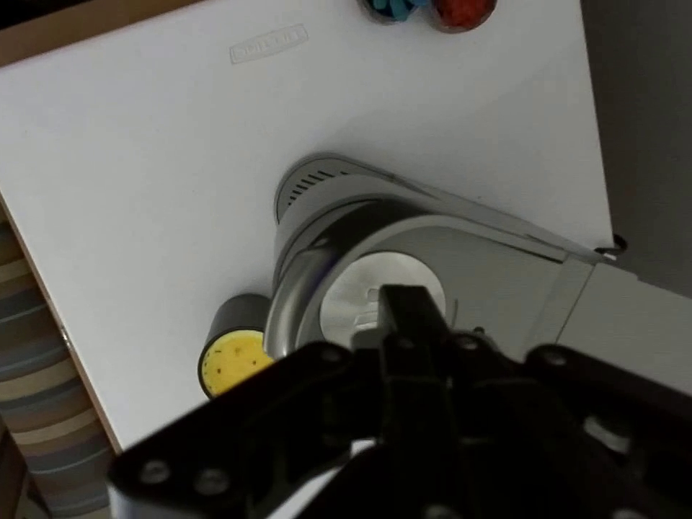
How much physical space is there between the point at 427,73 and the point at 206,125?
0.224 metres

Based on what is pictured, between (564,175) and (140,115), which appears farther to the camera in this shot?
(564,175)

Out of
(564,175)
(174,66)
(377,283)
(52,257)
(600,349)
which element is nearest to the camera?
(377,283)

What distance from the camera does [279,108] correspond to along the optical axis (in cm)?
52.1

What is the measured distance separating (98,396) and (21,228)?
0.204 meters

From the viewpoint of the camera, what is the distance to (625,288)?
0.282m

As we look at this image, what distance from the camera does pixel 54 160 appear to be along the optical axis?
50.8 cm

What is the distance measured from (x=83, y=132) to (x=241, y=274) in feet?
0.686

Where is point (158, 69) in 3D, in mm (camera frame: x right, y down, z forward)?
(-180, -182, 498)

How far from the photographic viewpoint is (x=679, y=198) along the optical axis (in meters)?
0.814

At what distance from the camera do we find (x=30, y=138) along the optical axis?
50.0 centimetres

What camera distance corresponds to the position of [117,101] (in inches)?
19.72

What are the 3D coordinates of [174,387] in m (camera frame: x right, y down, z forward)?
(-0.195, 0.146, 0.590)

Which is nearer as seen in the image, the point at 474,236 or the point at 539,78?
the point at 474,236

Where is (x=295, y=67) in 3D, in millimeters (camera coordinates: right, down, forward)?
(-50, -187, 513)

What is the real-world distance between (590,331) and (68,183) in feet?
1.575

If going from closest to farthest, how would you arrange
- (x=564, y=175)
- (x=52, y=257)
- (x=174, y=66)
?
(x=174, y=66) → (x=52, y=257) → (x=564, y=175)

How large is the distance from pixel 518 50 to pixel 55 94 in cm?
45.4

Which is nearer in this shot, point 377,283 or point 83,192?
point 377,283

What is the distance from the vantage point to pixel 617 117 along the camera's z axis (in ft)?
2.875

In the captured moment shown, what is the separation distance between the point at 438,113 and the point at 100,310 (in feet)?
1.349

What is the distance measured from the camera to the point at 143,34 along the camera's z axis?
489 mm

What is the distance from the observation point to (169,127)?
513mm
